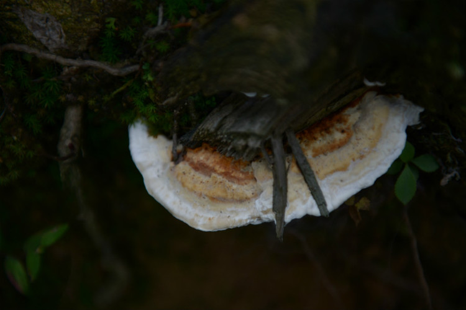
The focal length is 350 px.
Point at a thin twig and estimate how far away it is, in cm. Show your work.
Pixel: (279, 185)
Opposite edges: (278, 134), (280, 240)
Span in the image = sqrt((280 - 278)^2 + (240 - 134)^2) = 106 px
Actual span: about 3.9 cm
Depth = focal length * actual span / span in the image = 350 * 3.9 / 106 = 12.9 cm
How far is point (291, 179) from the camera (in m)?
0.133
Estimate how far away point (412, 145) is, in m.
0.155
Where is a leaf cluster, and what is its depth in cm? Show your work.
Pixel: (31, 258)
Opposite edges: (12, 284), (62, 224)
Span in the image = sqrt((62 - 12)^2 + (284 - 224)^2) = 78 px
Actual span: about 3.6 cm
Depth = focal length * actual span / span in the image = 350 * 3.6 / 78 = 16.2 cm
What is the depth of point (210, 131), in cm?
13.2
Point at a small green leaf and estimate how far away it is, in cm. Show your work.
Pixel: (44, 239)
Opposite edges: (24, 249), (67, 226)
Span in the image = sqrt((67 - 24)^2 + (249 - 226)^2) = 49 px
Actual span: about 2.3 cm
Depth = focal length * actual span / span in the image = 350 * 2.3 / 49 = 16.4 cm
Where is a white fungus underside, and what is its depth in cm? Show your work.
Pixel: (298, 189)
Opposite edges: (151, 194), (400, 152)
Span in the image = sqrt((400 - 151)^2 + (194 - 152)^2) = 253 px
Actual span: about 9.5 cm
Depth = focal length * actual span / span in the image = 350 * 9.5 / 253 = 13.1 cm
